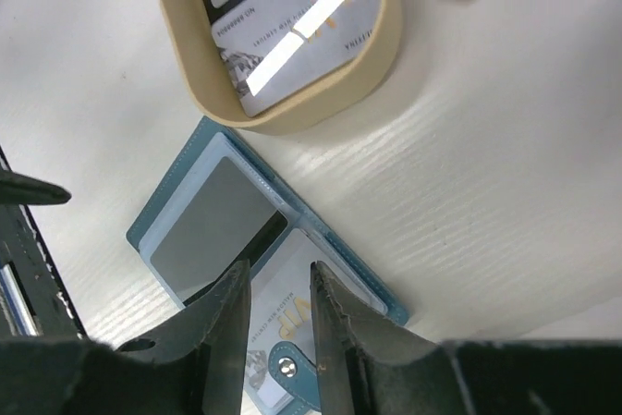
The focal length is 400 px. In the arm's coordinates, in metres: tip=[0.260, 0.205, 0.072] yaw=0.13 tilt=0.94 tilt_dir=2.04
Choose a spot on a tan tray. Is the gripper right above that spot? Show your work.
Tan tray: pixel (344, 87)
Going straight down, the gripper lands at: (326, 255)
Gap right in the picture ≈ 0.018 m
Gap up in the picture ≈ 0.072 m
Picture right, in the arm's axes = (cos(yaw), sin(yaw)) = (cos(0.13), sin(0.13)) = (0.992, 0.130)
Picture up, in the arm's axes = (-sin(yaw), cos(yaw)) = (-0.130, 0.992)
Move = gap right × picture right + gap up × picture up = 0.018 × (0.992, 0.130) + 0.072 × (-0.130, 0.992) = (0.008, 0.074) m
Target = tip + move = (0.260, 0.205) + (0.008, 0.074) = (0.268, 0.279) m
Distance to move = √(0.008² + 0.074²) = 0.074 m
Lined up (within 0.02 m)? 0.074 ≥ 0.02, so no
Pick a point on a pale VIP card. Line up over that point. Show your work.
Pale VIP card: pixel (316, 31)
Going straight down, the gripper lands at: (326, 255)
Gap right in the picture ≈ -0.004 m
Gap up in the picture ≈ 0.109 m
Picture right, in the arm's axes = (cos(yaw), sin(yaw)) = (cos(0.13), sin(0.13)) = (0.992, 0.130)
Picture up, in the arm's axes = (-sin(yaw), cos(yaw)) = (-0.130, 0.992)
Move = gap right × picture right + gap up × picture up = -0.004 × (0.992, 0.130) + 0.109 × (-0.130, 0.992) = (-0.018, 0.108) m
Target = tip + move = (0.260, 0.205) + (-0.018, 0.108) = (0.242, 0.313) m
Distance to move = √((-0.018)² + 0.108²) = 0.109 m
Lined up already (within 0.02 m)? 0.109 ≥ 0.02, so no
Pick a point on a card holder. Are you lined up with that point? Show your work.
Card holder: pixel (281, 238)
Going straight down, the gripper lands at: (326, 255)
Gap right in the picture ≈ -0.024 m
Gap up in the picture ≈ 0.007 m
Picture right, in the arm's axes = (cos(yaw), sin(yaw)) = (cos(0.13), sin(0.13)) = (0.992, 0.130)
Picture up, in the arm's axes = (-sin(yaw), cos(yaw)) = (-0.130, 0.992)
Move = gap right × picture right + gap up × picture up = -0.024 × (0.992, 0.130) + 0.007 × (-0.130, 0.992) = (-0.025, 0.004) m
Target = tip + move = (0.260, 0.205) + (-0.025, 0.004) = (0.235, 0.209) m
Distance to move = √((-0.025)² + 0.004²) = 0.025 m
Lined up (within 0.02 m)? 0.025 ≥ 0.02, so no
